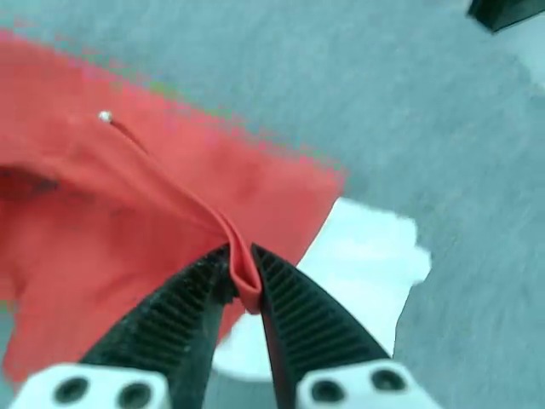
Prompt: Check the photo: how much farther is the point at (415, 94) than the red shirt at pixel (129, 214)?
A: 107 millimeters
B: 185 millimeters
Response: A: 107 millimeters

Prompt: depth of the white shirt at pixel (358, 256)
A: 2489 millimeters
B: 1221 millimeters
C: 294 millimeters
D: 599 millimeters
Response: C: 294 millimeters

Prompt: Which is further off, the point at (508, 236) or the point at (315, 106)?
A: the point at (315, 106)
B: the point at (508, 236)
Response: B: the point at (508, 236)

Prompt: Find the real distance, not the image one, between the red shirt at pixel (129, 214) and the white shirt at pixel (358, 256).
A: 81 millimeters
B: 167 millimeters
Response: B: 167 millimeters

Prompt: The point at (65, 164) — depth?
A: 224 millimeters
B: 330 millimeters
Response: A: 224 millimeters

